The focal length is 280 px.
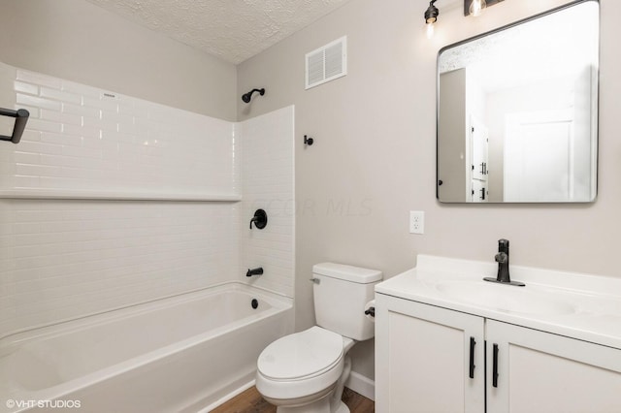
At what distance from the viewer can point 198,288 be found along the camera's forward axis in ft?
7.75

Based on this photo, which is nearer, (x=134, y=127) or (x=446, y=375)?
(x=446, y=375)

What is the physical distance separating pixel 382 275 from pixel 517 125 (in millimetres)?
1008

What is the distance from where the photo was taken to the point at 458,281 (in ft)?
4.24

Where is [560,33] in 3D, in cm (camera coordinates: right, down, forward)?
(103, -71, 116)

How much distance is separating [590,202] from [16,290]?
2.82 m

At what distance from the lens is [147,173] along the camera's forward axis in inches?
82.0

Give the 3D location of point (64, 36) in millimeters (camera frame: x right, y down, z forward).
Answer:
(-1518, -1051, 1744)

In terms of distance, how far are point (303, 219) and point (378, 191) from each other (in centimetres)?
65

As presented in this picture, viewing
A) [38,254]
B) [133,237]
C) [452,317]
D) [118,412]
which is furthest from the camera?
[133,237]

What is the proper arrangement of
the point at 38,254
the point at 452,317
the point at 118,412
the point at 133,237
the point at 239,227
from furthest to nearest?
the point at 239,227
the point at 133,237
the point at 38,254
the point at 118,412
the point at 452,317

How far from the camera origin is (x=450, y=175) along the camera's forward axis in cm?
144

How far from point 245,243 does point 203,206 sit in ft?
1.65

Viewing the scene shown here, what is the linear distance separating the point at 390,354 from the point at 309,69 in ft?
6.12

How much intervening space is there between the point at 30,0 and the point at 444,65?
236 centimetres

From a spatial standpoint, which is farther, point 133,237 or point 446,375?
point 133,237

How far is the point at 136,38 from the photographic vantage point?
204 cm

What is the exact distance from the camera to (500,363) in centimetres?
91

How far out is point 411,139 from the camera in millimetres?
1574

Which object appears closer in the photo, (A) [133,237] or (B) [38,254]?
(B) [38,254]

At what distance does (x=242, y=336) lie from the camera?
180cm

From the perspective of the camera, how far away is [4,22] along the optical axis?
1.56 m

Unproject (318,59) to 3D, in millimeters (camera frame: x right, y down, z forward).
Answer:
(58, -1036, 1992)
